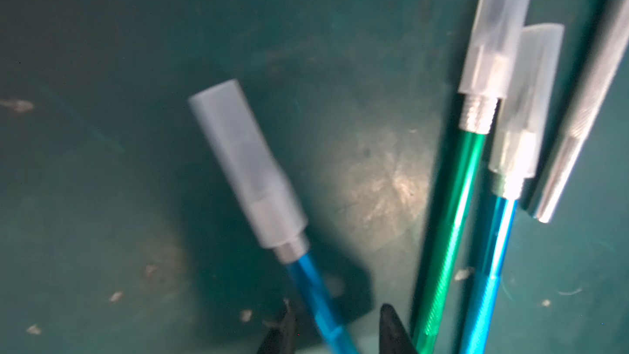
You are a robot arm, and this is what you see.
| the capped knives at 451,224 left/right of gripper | right |
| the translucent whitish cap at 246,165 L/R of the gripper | left |
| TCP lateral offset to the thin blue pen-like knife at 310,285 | left 0.8 cm |
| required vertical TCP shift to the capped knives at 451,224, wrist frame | up 2.4 cm |
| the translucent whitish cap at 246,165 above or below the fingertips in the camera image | above |
